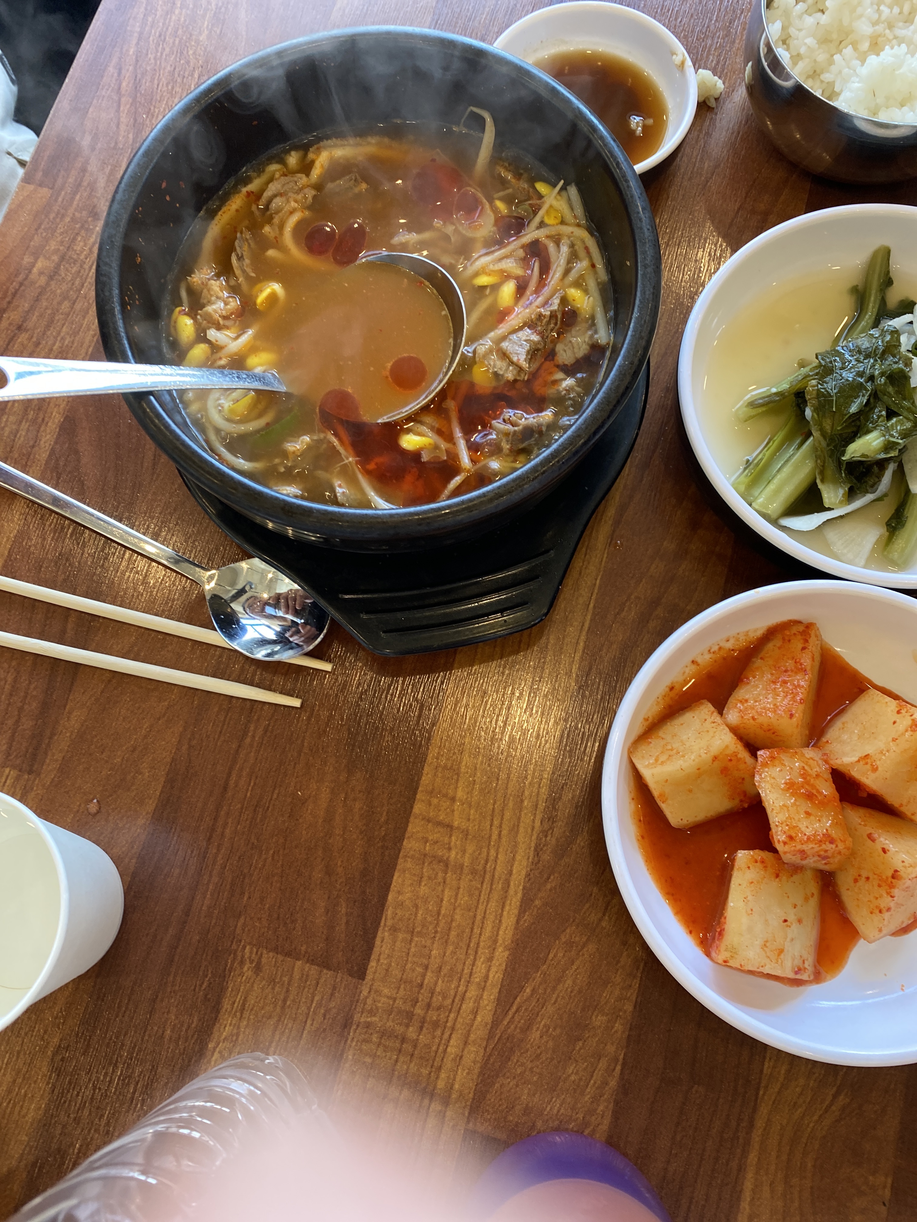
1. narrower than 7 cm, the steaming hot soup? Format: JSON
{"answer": false}
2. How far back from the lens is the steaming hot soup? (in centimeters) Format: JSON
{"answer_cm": 36.2}
